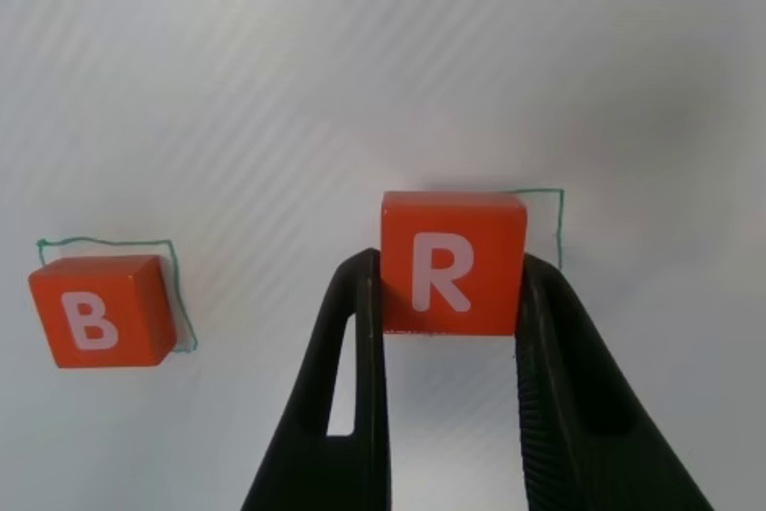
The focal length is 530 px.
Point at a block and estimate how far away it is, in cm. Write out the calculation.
Position in the image: (450, 232)
Edge pixels: (382, 261), (521, 265)
Span in the image = √((521 - 382)² + (265 - 261)²) = 139 px
Real span ≈ 3.0 cm
Distance from the camera = focal length × real span / span in the image = 530 × 3.0 / 139 = 11.4 cm
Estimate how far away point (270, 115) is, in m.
0.136
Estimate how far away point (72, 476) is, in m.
0.182
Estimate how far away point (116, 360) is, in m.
0.148
